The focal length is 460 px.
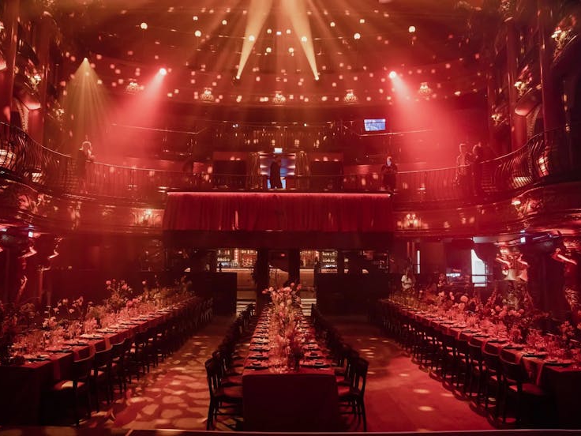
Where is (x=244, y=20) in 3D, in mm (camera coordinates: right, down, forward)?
(-1862, -7923, 18459)

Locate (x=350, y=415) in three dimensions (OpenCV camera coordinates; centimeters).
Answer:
(76, 248, 580)

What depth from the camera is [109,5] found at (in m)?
15.8

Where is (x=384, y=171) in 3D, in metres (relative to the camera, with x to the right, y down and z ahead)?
(2.58, -1.27, 12.68)

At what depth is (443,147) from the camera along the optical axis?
58.5 ft

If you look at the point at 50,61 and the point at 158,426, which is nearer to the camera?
the point at 158,426

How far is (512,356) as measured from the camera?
620 centimetres

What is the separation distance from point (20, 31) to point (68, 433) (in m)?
11.6

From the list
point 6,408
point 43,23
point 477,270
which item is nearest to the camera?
point 6,408

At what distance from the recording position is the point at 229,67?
60.2 ft

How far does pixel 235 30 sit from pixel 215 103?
3.30 meters

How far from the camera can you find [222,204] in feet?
36.4

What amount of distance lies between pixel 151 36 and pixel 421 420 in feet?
56.1

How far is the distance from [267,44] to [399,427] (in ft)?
54.6

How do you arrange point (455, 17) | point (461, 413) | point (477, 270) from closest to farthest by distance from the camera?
point (461, 413) < point (455, 17) < point (477, 270)

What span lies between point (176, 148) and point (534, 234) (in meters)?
13.2

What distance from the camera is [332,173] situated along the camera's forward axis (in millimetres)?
17873

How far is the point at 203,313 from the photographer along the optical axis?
13.6 m

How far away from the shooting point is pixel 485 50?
1463 centimetres

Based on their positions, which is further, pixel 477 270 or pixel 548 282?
pixel 477 270

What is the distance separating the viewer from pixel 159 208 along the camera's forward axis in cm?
1277

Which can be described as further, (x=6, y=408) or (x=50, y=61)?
(x=50, y=61)

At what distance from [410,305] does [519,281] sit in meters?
2.89
